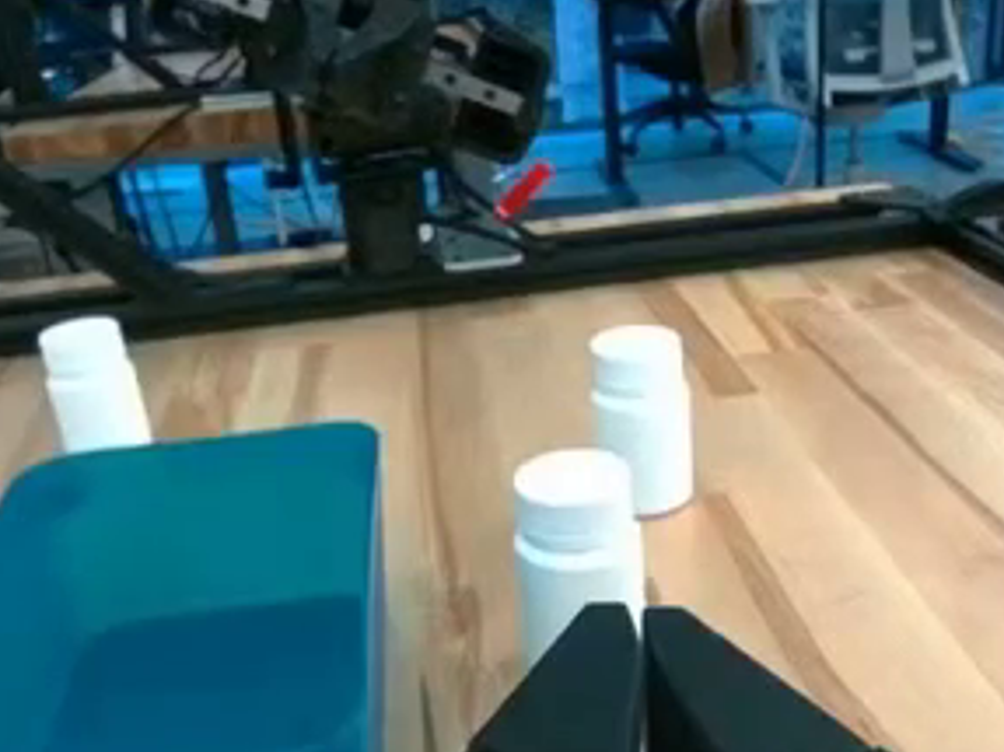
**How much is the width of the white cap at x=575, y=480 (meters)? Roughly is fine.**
Just about 0.03 meters.

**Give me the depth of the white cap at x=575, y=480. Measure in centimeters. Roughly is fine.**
About 35 centimeters.

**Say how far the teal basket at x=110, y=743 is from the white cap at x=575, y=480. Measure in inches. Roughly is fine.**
Around 7 inches, point to point.

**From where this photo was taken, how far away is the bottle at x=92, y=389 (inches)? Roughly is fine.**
Maybe 20 inches.

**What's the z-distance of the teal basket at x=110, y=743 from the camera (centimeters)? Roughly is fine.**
About 36 centimeters from the camera.

